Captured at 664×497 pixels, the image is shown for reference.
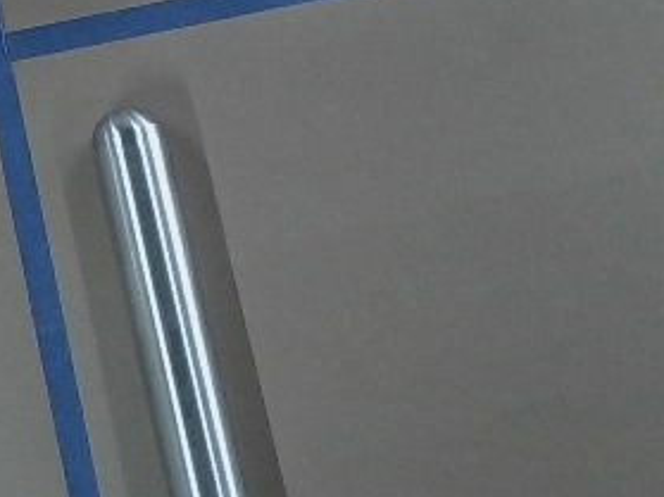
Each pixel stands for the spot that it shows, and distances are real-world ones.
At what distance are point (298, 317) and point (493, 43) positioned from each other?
112mm

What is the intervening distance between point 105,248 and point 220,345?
0.162ft

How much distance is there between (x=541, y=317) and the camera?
37.8 cm

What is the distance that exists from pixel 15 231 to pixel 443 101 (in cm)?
14.8

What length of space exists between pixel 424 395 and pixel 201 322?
3.08 inches

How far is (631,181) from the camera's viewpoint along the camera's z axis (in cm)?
38.2

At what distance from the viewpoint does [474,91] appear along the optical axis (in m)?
0.37

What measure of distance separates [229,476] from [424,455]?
0.07 meters

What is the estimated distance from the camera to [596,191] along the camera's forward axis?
380mm

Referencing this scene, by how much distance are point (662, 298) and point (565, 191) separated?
0.158ft

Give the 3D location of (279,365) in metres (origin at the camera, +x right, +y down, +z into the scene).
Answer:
(-0.017, 0.038, 0.367)

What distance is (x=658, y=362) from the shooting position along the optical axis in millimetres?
384

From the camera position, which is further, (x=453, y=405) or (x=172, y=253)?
(x=453, y=405)

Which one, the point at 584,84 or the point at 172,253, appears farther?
the point at 584,84

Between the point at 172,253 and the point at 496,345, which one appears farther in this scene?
the point at 496,345

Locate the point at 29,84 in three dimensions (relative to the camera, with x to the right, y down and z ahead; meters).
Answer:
(-0.099, -0.054, 0.352)

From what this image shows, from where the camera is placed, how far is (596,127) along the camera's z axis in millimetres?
379

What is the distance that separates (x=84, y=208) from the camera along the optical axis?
356 millimetres

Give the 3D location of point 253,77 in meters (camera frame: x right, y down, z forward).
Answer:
(-0.026, -0.057, 0.363)

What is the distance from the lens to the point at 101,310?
14.10 inches

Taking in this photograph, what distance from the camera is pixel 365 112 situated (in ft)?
1.21
